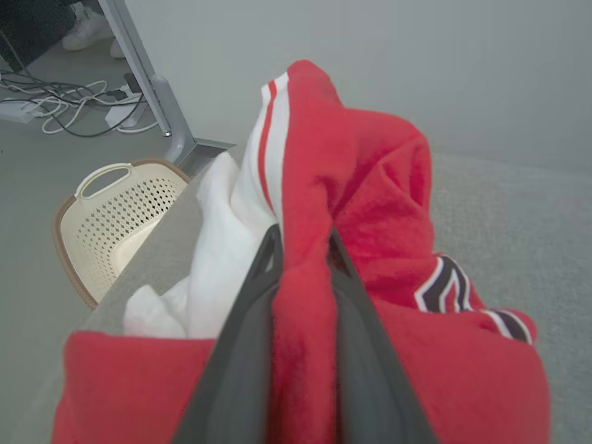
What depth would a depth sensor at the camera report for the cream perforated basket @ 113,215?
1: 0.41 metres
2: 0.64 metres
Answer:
2
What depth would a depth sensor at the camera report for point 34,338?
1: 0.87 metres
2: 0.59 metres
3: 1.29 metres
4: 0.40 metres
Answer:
2
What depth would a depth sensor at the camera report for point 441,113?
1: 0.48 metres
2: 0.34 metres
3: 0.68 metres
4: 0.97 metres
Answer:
1
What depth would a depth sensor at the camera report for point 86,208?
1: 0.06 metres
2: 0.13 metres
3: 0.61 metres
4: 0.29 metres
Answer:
3
